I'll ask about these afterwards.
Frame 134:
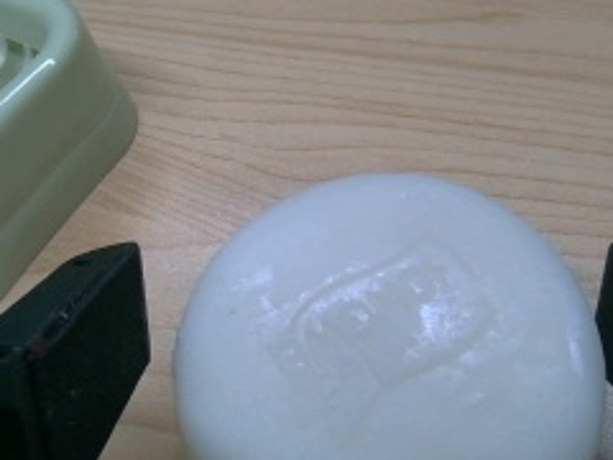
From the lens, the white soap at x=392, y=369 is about 77 mm away.
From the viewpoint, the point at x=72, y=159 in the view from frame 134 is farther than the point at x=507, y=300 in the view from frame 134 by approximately 57 mm.
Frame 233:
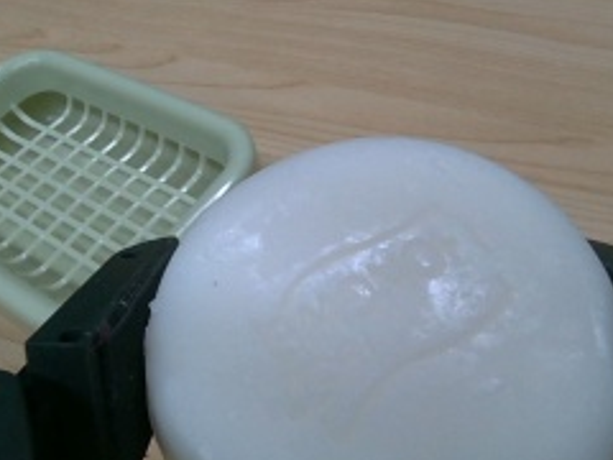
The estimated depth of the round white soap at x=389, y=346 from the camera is 66 mm.
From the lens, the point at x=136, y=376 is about 76 mm away.
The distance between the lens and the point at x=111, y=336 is 69 mm.
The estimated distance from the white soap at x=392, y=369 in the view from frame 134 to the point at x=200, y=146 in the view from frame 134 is 94 mm.
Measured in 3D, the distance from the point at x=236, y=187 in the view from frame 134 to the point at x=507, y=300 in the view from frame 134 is 81 mm.
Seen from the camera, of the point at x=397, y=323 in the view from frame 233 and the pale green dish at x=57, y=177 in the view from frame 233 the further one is the pale green dish at x=57, y=177 in the view from frame 233.
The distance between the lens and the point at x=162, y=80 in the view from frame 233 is 250 mm.
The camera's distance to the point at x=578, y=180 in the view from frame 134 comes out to 132 mm.
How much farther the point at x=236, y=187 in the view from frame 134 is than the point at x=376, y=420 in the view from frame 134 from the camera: 69 mm.
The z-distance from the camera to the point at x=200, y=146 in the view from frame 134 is 151 mm.
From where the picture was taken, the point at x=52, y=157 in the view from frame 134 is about 132 mm away.
